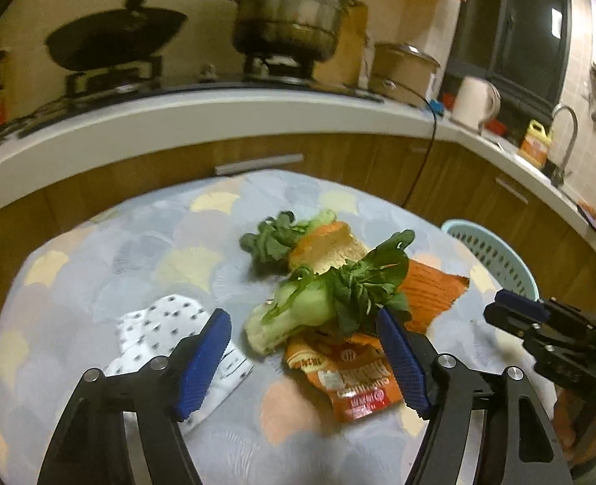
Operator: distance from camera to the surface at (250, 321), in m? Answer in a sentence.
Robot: The camera sees the surface at (250, 321) at a depth of 0.153 m.
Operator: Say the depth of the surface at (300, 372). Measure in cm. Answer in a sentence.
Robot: Measured from the camera, the surface at (300, 372) is 15.0 cm away.
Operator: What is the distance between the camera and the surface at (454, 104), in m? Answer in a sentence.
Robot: From the lens, the surface at (454, 104) is about 0.812 m away.
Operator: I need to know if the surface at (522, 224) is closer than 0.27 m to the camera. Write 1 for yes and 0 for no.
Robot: 0
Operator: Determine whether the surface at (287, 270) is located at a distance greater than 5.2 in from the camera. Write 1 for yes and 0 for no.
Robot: 1
